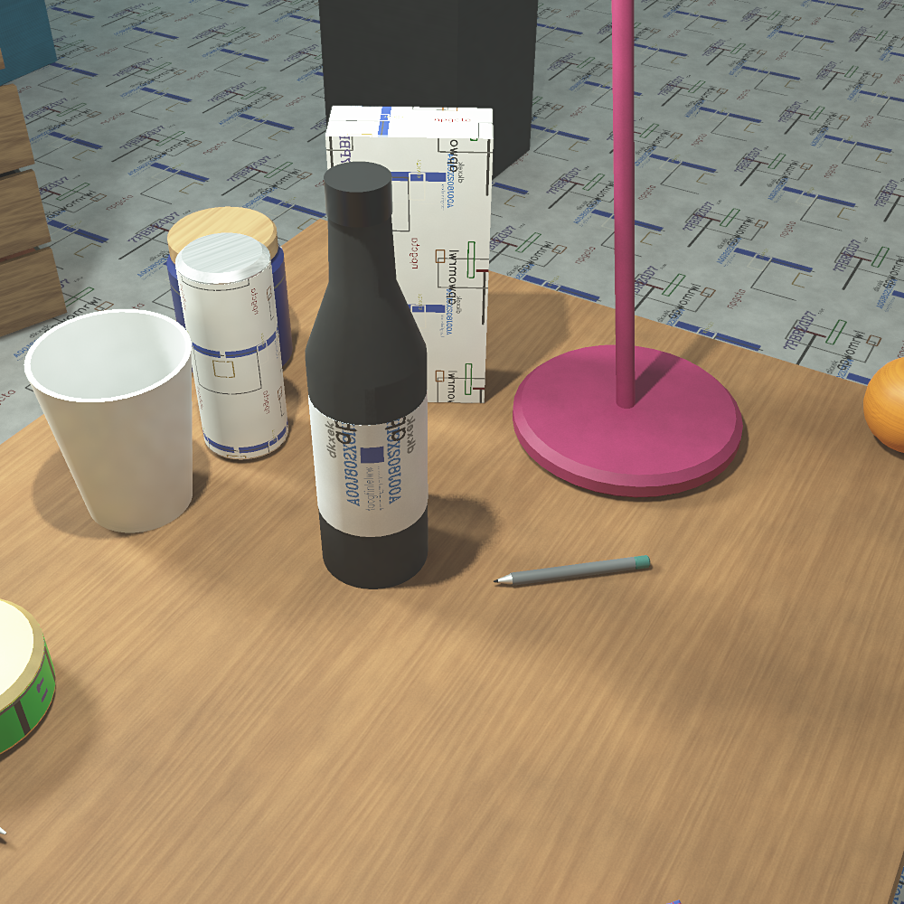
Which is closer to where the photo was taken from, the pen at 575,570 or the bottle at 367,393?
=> The bottle
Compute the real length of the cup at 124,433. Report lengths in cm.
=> 12.5 cm
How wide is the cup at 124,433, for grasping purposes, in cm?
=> 7.5 cm
